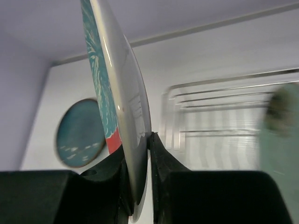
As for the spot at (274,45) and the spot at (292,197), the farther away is the spot at (274,45).
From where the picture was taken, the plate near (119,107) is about 10 cm away.
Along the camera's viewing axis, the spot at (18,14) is 60 cm out.
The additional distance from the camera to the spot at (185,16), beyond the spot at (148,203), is 9 cm.
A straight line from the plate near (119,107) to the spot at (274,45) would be 50 cm long.
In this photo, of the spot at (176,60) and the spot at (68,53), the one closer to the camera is the spot at (176,60).
